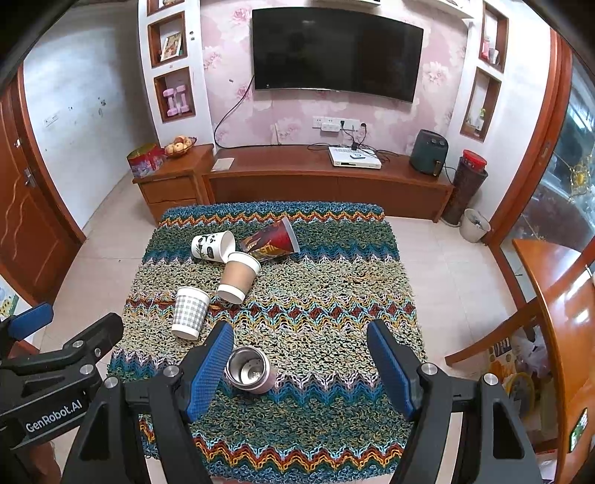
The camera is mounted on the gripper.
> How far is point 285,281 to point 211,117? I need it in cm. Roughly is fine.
151 cm
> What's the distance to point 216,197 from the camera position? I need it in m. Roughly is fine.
1.47 m
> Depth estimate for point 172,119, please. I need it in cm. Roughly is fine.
120 cm
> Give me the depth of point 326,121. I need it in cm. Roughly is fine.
139 cm
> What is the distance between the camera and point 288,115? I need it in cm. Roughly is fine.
136 cm
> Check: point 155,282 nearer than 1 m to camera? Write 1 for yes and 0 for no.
1
